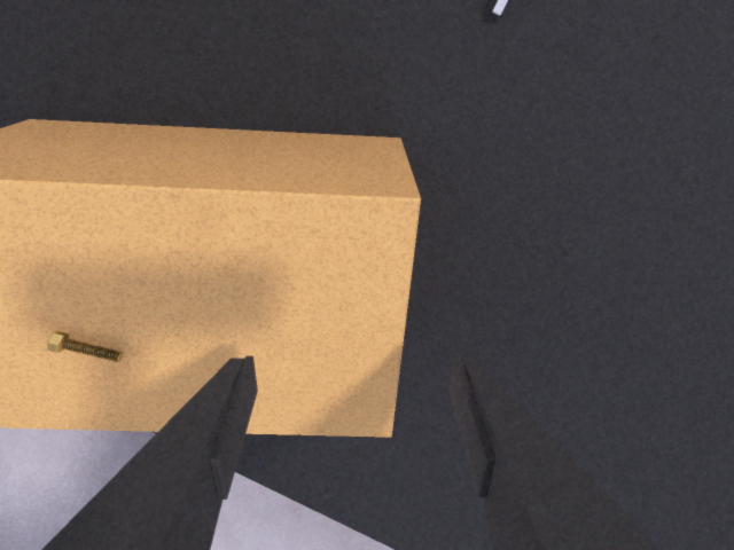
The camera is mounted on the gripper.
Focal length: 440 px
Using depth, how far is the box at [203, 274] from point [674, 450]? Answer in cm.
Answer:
About 34.4 cm
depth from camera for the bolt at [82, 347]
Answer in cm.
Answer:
About 15.2 cm
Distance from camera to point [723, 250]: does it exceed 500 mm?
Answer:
No
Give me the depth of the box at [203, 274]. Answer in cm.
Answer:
About 14.3 cm
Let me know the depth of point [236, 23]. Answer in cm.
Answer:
About 17.2 cm
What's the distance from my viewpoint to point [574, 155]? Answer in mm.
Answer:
About 201 mm
